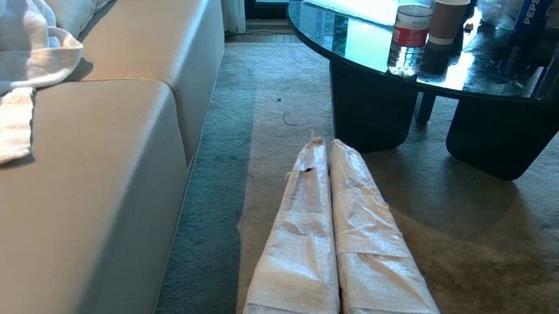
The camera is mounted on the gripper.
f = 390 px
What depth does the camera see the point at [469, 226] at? 1031 millimetres
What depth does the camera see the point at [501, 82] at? 758 millimetres
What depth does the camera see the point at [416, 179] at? 1180 millimetres
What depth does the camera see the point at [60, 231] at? 461 millimetres
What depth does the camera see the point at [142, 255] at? 589 millimetres
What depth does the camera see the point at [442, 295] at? 868 millimetres
